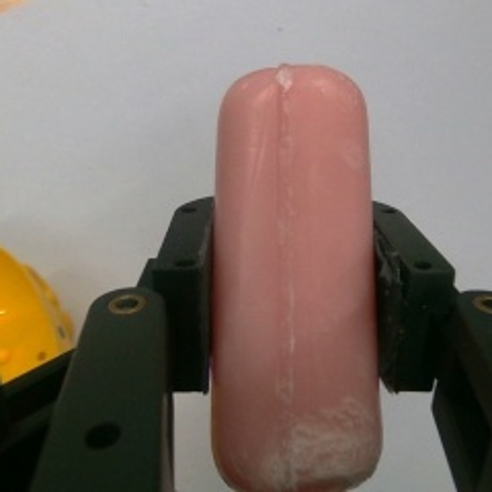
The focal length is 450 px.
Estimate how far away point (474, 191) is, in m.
0.261
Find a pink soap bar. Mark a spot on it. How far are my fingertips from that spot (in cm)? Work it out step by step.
Where the fingertips would meet: at (276, 227), depth ≈ 10.8 cm
Pink soap bar: at (296, 435), depth ≈ 7.8 cm
Ahead = object depth - fingertip depth = 7.8 - 10.8 = -3.0 cm
Right of the fingertips ≈ 0.2 cm
Down from the fingertips ≈ 3.8 cm
Total distance = √(ahead² + right² + down²) = √((-3.0)² + 0.2² + 3.8²) = 4.8 cm
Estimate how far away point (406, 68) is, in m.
0.295
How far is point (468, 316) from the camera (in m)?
0.072
